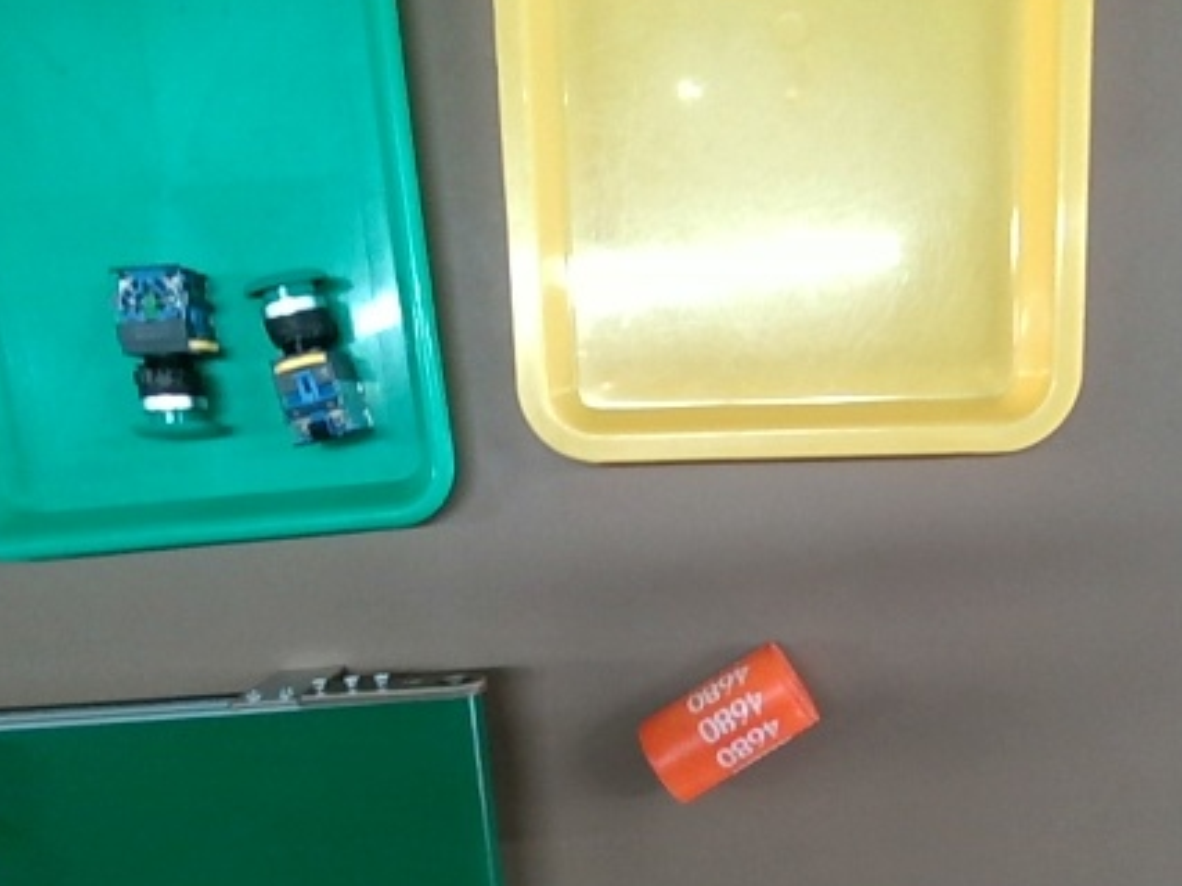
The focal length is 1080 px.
<question>Judging by the image, how wide do you think the orange printed cylinder at (754, 707) is in millimeters?</question>
<answer>46</answer>
<question>Range to the yellow tray at (795, 139) in millimeters?</question>
<answer>503</answer>
<question>In the real world, how long is the orange printed cylinder at (754, 707) in millimeters?</question>
<answer>81</answer>
<question>what depth is the orange printed cylinder at (754, 707) at
(in millimeters)</question>
<answer>518</answer>
